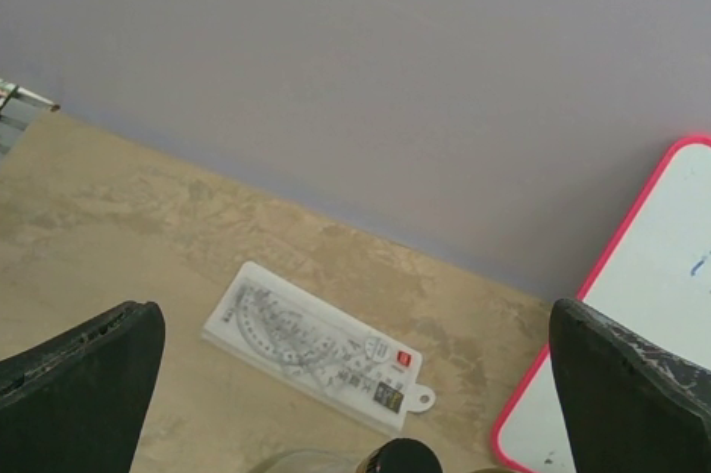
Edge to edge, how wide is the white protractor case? Roughly 7.6cm
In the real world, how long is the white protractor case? Roughly 19.2cm
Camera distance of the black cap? Roughly 23.7cm
